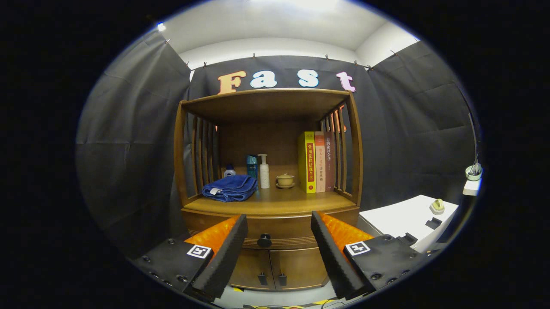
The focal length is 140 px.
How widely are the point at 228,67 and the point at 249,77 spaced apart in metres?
0.398

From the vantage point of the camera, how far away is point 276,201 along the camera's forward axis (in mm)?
460

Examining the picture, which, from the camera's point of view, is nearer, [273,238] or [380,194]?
[273,238]

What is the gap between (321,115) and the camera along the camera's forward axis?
62.2 centimetres

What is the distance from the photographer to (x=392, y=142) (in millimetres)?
1084

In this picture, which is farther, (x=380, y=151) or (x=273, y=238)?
(x=380, y=151)

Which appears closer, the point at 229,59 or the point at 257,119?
the point at 257,119

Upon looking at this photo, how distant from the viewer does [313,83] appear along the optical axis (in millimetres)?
1216

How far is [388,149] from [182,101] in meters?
1.639

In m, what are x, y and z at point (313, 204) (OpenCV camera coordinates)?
(0.107, 0.174, 0.404)

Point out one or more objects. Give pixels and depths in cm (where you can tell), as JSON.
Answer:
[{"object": "small lidded cup", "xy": [285, 180], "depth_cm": 63.1}, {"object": "white table", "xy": [408, 219]}, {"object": "countertop", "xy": [275, 204], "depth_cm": 43.4}, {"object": "white pump bottle", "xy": [264, 171], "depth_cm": 66.5}, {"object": "round dark knob", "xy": [264, 240], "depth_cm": 32.3}, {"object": "folded blue towel", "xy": [230, 188], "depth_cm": 47.2}]

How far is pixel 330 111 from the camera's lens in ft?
1.853

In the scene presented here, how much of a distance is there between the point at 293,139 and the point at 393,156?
3.871ft

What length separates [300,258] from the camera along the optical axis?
0.313 m

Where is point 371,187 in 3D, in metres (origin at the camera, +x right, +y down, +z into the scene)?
(0.891, 0.341, 1.077)

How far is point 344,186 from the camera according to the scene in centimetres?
45.1

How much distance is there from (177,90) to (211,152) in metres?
1.161

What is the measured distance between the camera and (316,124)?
0.725 meters
